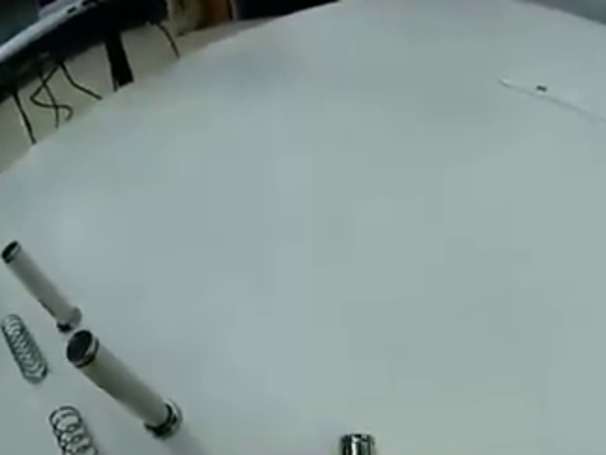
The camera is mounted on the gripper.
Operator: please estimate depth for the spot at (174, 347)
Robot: 0.167 m
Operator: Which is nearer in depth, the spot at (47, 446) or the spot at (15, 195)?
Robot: The spot at (47, 446)
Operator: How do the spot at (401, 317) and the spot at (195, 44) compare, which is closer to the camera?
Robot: The spot at (401, 317)
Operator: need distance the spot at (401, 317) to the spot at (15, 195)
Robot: 0.406 m
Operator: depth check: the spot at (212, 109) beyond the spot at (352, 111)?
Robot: Yes
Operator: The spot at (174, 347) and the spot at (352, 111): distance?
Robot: 0.228 m
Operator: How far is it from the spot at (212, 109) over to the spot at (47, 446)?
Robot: 0.314 m
